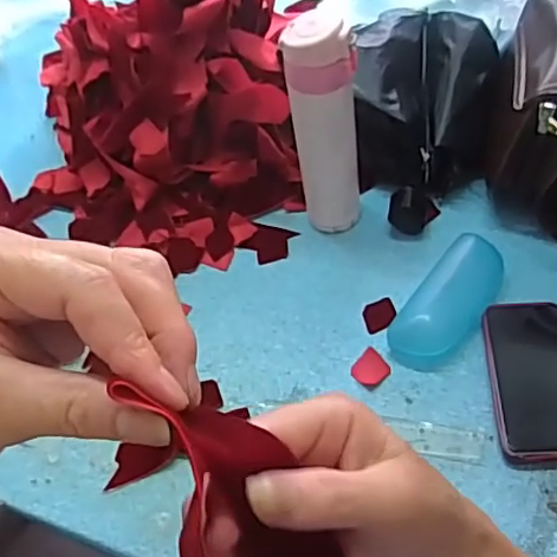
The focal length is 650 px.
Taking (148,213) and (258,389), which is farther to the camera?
(148,213)

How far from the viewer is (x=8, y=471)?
616mm

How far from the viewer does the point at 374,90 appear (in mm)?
712

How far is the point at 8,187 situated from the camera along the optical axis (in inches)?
34.05

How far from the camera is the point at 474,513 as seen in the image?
0.898ft

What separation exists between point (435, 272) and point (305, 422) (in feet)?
1.403

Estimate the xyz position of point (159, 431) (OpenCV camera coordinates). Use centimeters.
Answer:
(-3.7, 4.9, 20.6)

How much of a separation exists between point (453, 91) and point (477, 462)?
0.391 m

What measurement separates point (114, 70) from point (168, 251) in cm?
18.9

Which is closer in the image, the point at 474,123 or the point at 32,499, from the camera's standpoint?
the point at 32,499

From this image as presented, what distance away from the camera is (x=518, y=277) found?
65.6 cm

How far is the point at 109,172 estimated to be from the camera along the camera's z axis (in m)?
0.799

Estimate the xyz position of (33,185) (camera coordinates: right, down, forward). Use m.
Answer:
(-0.288, -0.100, 0.855)

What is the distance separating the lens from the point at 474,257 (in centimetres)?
65.0

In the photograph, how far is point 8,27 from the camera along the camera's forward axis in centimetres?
109.1

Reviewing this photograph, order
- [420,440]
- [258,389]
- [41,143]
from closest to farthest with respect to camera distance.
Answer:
1. [420,440]
2. [258,389]
3. [41,143]

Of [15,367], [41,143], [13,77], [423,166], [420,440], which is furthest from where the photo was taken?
[13,77]

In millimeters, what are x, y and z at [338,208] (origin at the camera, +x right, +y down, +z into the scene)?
(68, -68, 725)

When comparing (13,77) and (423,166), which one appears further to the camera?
(13,77)

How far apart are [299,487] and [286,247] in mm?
523

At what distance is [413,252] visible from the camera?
71.3 centimetres

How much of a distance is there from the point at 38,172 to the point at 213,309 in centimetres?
33.2

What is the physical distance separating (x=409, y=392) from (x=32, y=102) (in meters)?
0.691
